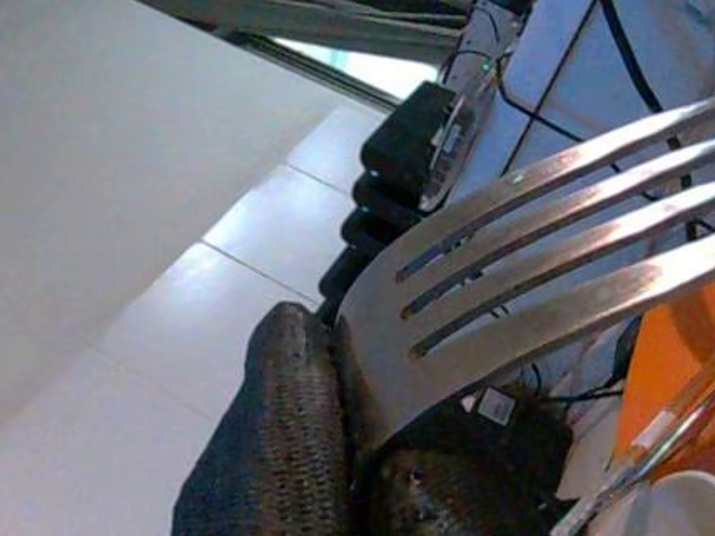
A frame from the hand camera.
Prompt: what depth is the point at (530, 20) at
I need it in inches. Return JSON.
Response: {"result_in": 20.4}

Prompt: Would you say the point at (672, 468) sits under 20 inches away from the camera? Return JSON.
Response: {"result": true}

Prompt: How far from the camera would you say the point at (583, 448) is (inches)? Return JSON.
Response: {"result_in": 26.6}

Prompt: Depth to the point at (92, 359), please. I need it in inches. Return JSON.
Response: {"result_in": 38.1}

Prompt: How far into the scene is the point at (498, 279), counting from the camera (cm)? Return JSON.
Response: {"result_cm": 7.5}

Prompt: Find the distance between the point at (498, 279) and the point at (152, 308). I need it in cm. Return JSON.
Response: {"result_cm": 103.1}

